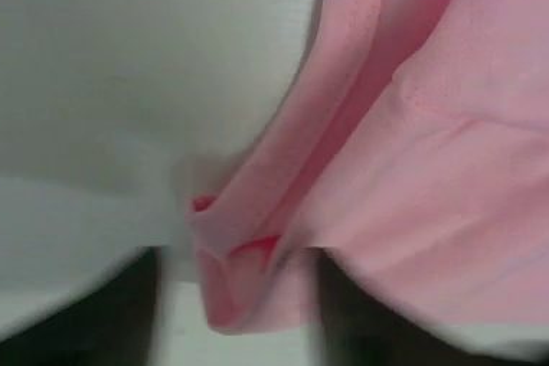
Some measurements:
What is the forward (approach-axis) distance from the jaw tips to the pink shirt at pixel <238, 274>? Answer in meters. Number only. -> 0.010
